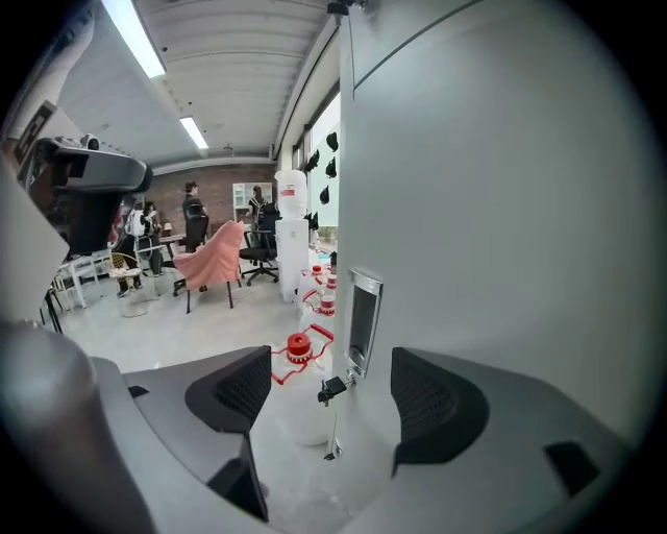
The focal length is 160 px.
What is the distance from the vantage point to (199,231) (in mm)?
1666

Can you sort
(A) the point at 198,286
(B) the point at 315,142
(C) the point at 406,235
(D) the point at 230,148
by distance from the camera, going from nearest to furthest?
(C) the point at 406,235 < (A) the point at 198,286 < (B) the point at 315,142 < (D) the point at 230,148

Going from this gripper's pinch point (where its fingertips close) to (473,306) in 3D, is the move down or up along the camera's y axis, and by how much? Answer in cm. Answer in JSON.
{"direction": "up", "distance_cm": 3.5}

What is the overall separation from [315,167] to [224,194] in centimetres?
282.5

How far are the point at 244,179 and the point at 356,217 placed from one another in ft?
15.21

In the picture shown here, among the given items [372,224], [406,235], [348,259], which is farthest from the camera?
[348,259]

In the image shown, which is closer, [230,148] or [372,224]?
[372,224]

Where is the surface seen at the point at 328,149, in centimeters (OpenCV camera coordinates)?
(1.2, -147.0, 170.8)

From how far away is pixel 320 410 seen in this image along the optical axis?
336mm

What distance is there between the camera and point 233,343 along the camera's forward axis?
3.305 feet

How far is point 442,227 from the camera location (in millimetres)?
68

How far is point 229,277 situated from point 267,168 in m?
3.62

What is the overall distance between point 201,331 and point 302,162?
2.95 metres

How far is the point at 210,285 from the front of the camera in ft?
6.28

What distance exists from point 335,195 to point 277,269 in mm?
1300

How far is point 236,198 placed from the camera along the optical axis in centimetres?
355.1

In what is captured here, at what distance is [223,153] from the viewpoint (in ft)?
9.76

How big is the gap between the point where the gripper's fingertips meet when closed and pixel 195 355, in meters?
1.31

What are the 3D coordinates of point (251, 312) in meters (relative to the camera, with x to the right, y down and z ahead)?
(-0.732, 0.433, 1.407)

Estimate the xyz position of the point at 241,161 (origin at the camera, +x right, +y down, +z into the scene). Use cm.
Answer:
(-220.0, -270.3, 328.1)

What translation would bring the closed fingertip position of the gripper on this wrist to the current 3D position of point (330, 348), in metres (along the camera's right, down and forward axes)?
(0.016, 0.193, 0.340)

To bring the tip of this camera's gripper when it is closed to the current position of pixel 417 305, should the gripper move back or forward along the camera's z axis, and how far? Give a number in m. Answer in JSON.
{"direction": "back", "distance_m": 0.023}

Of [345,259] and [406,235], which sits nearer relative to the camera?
[406,235]

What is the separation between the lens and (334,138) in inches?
60.03

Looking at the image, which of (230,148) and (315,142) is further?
(230,148)

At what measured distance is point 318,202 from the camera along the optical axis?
2241 mm

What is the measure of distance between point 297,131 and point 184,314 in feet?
11.11
